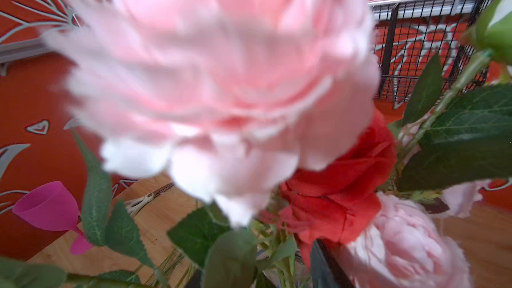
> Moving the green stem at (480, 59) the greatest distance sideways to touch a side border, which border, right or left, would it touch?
left
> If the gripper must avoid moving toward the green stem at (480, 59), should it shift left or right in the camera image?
left
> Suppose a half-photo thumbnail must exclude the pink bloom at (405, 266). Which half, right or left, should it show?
left
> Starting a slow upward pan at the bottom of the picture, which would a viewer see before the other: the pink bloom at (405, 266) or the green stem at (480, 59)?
the pink bloom
